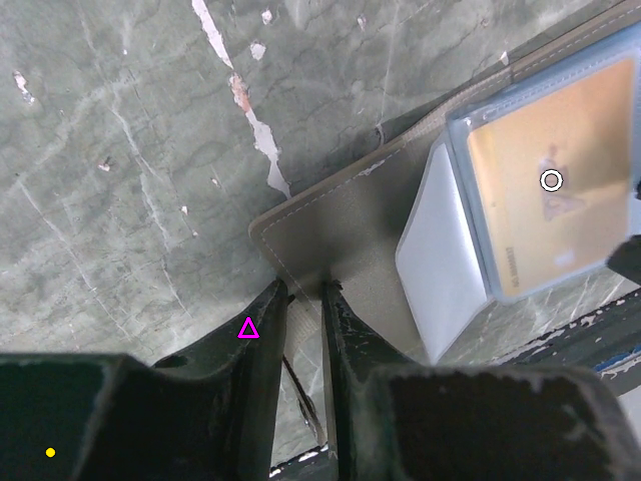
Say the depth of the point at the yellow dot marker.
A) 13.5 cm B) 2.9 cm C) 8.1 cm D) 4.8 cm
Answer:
B
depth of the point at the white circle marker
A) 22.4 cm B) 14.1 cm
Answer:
B
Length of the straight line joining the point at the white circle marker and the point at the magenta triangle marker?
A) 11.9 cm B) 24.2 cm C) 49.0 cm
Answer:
A
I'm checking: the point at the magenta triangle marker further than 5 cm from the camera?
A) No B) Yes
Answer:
B
